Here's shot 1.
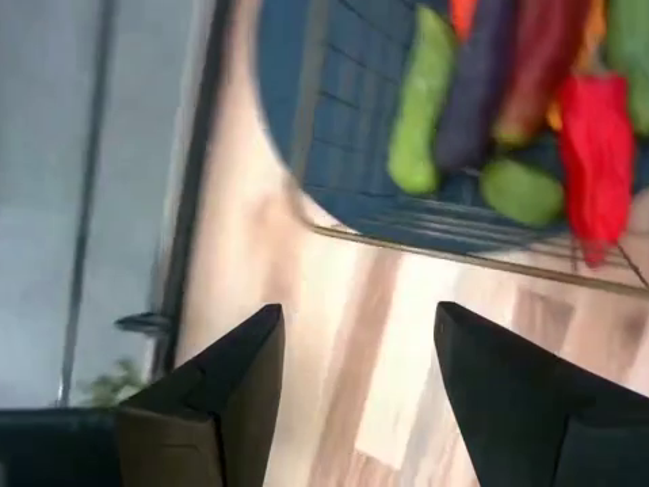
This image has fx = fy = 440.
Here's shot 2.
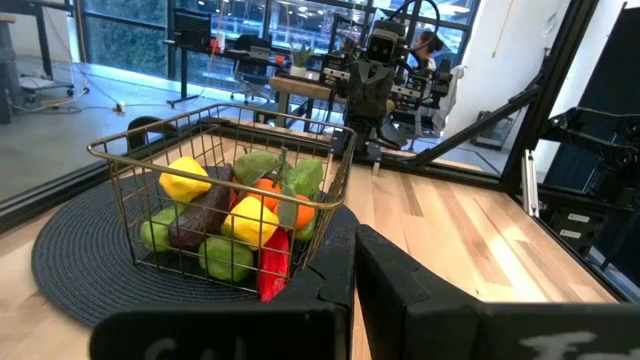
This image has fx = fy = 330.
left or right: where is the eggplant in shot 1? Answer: right
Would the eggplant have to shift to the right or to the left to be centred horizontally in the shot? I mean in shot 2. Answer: right
